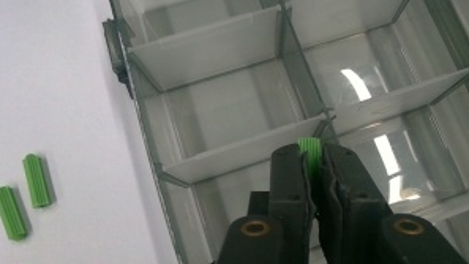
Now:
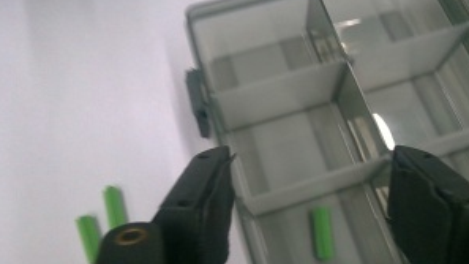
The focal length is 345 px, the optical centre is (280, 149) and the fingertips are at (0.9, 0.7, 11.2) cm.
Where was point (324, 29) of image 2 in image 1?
out of view
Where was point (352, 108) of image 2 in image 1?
[295, 62]
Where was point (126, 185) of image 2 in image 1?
[50, 154]
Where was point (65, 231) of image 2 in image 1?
out of view
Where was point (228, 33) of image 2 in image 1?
out of view
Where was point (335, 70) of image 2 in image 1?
[273, 20]
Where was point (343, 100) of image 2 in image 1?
[287, 54]
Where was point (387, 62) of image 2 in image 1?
[334, 10]
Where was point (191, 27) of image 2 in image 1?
out of view
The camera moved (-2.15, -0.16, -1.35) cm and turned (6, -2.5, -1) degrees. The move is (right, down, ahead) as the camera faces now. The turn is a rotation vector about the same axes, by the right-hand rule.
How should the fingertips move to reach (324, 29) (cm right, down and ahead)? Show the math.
In image 1: out of view, so can't triangulate
Estimated depth ~ 17.1 cm
Right of the camera = (x - centre x) * depth / focal length = (324 - 280) * 17.1 / 345 = 2.2 cm
Down from the camera = (y - centre y) * depth / focal length = (29 - 149) * 17.1 / 345 = -5.9 cm
Offset = (right, down, depth) - fingertips = (2.2, -5.9, 17.1) - (0.9, 0.7, 11.2) = (1.3, -6.6, 5.9) cm
Is that point where the fingertips would close? no
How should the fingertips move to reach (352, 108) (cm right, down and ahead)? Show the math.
In image 1: (295, 62)
Lens distortion: small
Corrected for the turn = (295, 62) rotated by (-6, 2.5, 1) degrees = (311, 100)
Disparity in x = 311 - 352 = -41 px
Pixels from centre = 311 - 280 = 31 px
Depth = (focal length * move right - pixels from centre * move ahead) / disparity = (345 * (-2.15) - 31 * (-1.35)) / (-41) = (-741.75 - (-41.85)) / (-41) = -699.9 / (-41) = 17.1 cm
Right of the camera = (x - centre x) * depth / focal length = (352 - 280) * 17.1 / 345 = 3.6 cm
Down from the camera = (y - centre y) * depth / focal length = (108 - 149) * 17.1 / 345 = -2.0 cm
Offset = (right, down, depth) - fingertips = (3.6, -2.0, 17.1) - (0.9, 0.7, 11.2) = (2.7, -2.7, 5.9) cm
Is that point where the fingertips would close? no
